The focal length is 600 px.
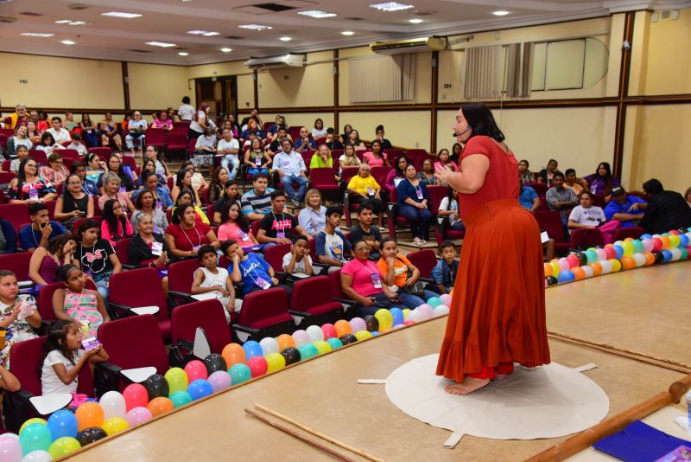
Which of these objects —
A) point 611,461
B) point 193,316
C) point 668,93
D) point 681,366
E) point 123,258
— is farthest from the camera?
point 668,93

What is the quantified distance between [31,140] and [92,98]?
21.0 ft

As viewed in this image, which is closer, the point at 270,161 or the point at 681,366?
the point at 681,366

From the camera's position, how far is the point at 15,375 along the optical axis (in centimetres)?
307

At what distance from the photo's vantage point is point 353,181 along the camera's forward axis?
791 centimetres

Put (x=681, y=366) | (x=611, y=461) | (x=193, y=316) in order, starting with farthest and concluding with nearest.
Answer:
(x=193, y=316) → (x=681, y=366) → (x=611, y=461)

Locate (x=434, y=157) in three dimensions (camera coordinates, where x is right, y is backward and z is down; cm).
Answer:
(170, -1147, -140)

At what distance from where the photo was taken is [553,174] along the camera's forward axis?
9242 millimetres

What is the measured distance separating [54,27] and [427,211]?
857cm

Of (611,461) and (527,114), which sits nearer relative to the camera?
(611,461)

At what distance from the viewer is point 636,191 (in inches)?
364

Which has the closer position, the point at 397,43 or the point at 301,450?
the point at 301,450

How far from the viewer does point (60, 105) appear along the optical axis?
14812 millimetres

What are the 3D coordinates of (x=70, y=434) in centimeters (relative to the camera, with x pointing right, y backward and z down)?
(-122, -267, 90)

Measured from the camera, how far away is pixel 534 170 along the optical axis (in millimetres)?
10539

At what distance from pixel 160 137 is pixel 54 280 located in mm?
7671

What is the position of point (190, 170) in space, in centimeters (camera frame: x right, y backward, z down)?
(-177, -688, -69)

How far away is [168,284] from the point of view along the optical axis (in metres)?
4.44

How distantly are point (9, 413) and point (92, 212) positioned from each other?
125 inches

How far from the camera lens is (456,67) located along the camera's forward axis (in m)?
11.3

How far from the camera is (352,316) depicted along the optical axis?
4.52 m

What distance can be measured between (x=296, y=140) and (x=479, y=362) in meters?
8.97

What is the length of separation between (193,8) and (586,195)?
6731 mm
